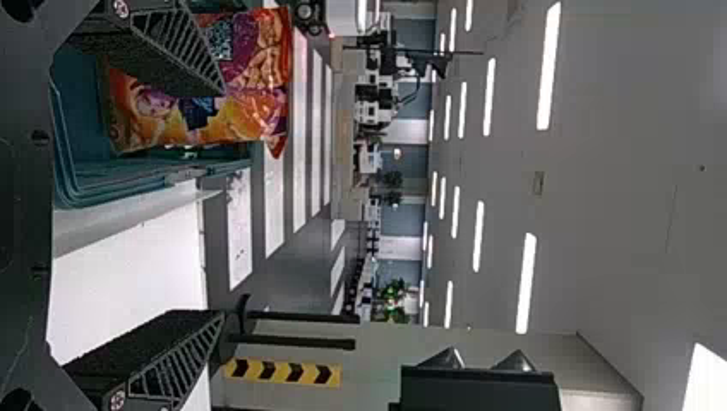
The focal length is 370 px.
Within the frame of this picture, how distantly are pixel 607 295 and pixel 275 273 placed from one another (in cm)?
280.5

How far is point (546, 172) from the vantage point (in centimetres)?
388.1

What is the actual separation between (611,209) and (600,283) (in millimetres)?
569

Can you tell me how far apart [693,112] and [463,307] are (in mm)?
5975

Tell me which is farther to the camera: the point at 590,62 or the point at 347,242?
the point at 347,242

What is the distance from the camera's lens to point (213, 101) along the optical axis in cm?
40.1

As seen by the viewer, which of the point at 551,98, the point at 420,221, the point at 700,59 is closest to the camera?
the point at 700,59

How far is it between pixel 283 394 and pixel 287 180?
6.789ft

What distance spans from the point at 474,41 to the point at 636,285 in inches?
254.78

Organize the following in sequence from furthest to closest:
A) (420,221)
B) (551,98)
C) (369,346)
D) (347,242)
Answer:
(420,221) → (347,242) → (551,98) → (369,346)

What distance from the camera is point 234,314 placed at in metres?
2.588

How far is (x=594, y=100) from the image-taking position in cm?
303.4

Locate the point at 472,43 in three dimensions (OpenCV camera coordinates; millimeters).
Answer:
(2261, -3340, 7702)

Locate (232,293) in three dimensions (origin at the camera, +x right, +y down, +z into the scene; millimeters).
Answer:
(-930, 639, 2629)

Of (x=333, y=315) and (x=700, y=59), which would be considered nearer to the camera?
(x=700, y=59)

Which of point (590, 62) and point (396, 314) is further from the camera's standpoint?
point (396, 314)

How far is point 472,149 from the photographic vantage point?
7.355m

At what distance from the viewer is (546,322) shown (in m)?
3.689

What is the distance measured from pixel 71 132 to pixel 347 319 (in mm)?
2667

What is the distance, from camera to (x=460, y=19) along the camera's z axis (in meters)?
9.001

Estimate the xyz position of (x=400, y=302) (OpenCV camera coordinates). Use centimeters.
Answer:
(107.1, 288.3, 1086.1)

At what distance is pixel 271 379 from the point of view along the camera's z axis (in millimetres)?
2462

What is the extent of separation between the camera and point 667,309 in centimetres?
214.3
